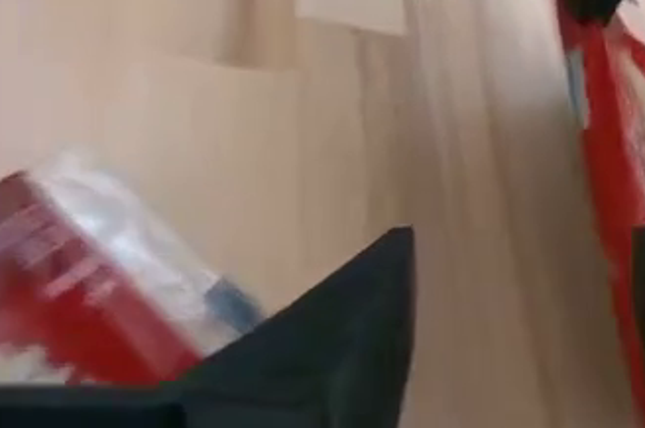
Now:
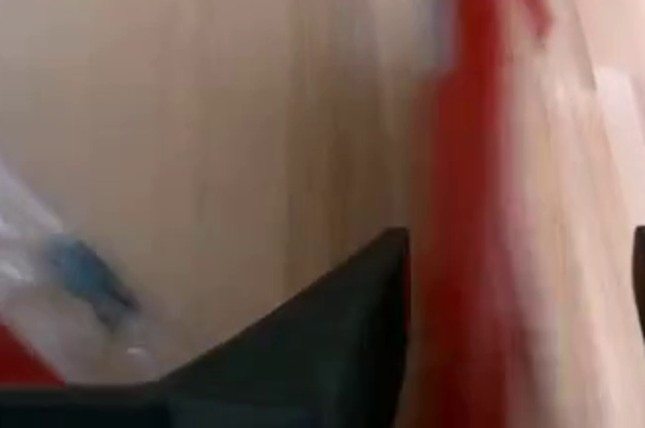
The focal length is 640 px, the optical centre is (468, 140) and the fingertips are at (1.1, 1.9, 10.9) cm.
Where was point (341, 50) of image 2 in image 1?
[403, 129]
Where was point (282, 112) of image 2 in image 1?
[363, 180]
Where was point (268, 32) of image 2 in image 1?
[347, 122]
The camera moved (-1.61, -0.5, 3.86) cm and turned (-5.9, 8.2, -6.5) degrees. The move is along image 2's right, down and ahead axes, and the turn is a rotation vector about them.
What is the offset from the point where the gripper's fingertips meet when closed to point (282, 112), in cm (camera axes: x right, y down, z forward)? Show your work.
In image 1: (363, 180)
Lens distortion: small, but the parallax is too slight for a reliable depth
Estimated depth ≈ 14.7 cm
Right of the camera = (x − centre x) × depth / focal length = (282 − 468) × 14.7 / 640 = -4.3 cm
Down from the camera = (y − centre y) × depth / focal length = (112 − 140) × 14.7 / 640 = -0.6 cm
Offset = (right, down, depth) − fingertips = (-4.3, -0.6, 14.7) − (1.1, 1.9, 10.9) = (-5.4, -2.5, 3.8) cm
Would closing now pinch that exact spot? no
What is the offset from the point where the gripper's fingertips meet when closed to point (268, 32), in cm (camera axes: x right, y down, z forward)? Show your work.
In image 1: (347, 122)
Lens distortion: small
Corrected for the turn = (347, 122) rotated by (5.9, -8.2, 6.5) degrees = (254, 34)
Shift in x = 254 − 268 = -14 px
Pixels from centre = 254 − 468 = -214 px
Depth = (focal length × move right − pixels from centre × move ahead) / shift = (640 × (-1.61) − (-214) × 3.86) / (-14) = (-1030.4 − (-826.04)) / (-14) = -204.36 / (-14) = 14.6 cm
Right of the camera = (x − centre x) × depth / focal length = (268 − 468) × 14.6 / 640 = -4.6 cm
Down from the camera = (y − centre y) × depth / focal length = (32 − 140) × 14.6 / 640 = -2.5 cm
Offset = (right, down, depth) − fingertips = (-4.6, -2.5, 14.6) − (1.1, 1.9, 10.9) = (-5.7, -4.4, 3.7) cm
Would closing now pinch that exact spot? no
